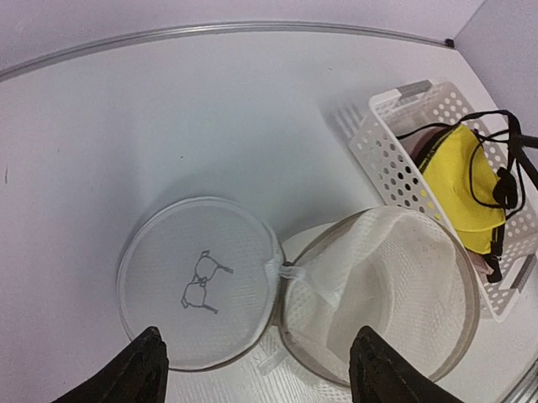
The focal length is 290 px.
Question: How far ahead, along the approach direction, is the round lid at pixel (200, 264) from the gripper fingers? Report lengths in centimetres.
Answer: Roughly 13.9 centimetres.

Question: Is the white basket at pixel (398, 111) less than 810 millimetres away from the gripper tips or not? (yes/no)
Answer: Yes

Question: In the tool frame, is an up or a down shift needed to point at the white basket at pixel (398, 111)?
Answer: It's up in the gripper's frame.

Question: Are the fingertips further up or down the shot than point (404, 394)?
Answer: In the shot, the fingertips appear further up.

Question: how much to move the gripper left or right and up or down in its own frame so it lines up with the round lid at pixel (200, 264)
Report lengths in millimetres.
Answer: It's 55 millimetres left and 76 millimetres down in the gripper's frame.

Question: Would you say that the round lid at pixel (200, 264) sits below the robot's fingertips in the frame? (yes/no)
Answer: No.

